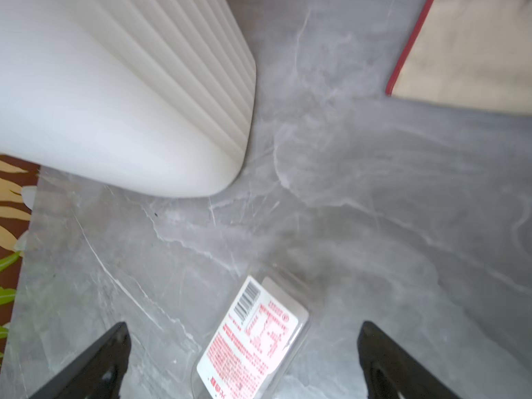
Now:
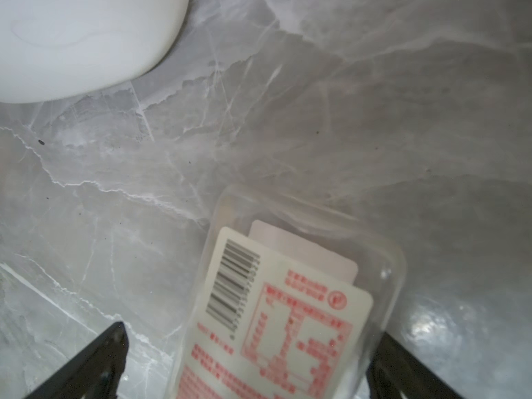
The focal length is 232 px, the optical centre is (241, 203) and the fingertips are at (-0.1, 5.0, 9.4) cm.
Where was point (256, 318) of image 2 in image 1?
[253, 317]
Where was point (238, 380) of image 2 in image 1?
[240, 343]
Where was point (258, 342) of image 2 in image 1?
[252, 328]
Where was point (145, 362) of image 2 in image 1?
[189, 350]
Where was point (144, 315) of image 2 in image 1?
[192, 321]
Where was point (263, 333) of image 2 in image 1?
[254, 324]
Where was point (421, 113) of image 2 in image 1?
[337, 235]
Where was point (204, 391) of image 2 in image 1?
[224, 345]
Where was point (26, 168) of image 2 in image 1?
[144, 226]
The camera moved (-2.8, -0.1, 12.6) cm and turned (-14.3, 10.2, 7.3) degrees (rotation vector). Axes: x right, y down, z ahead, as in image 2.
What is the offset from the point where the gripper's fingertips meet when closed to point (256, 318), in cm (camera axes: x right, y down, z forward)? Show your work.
Match in image 1: (253, 317)
Lens distortion: small, but non-square pixels can throw off triangulation
Depth ≈ 7.7 cm
Right of the camera ≈ 0.5 cm
Down from the camera ≈ 3.6 cm
Offset = (right, down, depth) - fingertips = (0.5, 3.6, 7.7) - (-0.1, 5.0, 9.4) = (0.6, -1.4, -1.7) cm
Would the fingertips close on that exact spot? no
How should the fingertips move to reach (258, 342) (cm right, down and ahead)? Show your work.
Match in image 1: (252, 328)
Lens distortion: small, but non-square pixels can throw off triangulation
Depth ≈ 7.7 cm
Right of the camera ≈ 0.6 cm
Down from the camera ≈ 4.3 cm
Offset = (right, down, depth) - fingertips = (0.6, 4.3, 7.7) - (-0.1, 5.0, 9.4) = (0.7, -0.7, -1.7) cm
Would the fingertips close on that exact spot? maybe
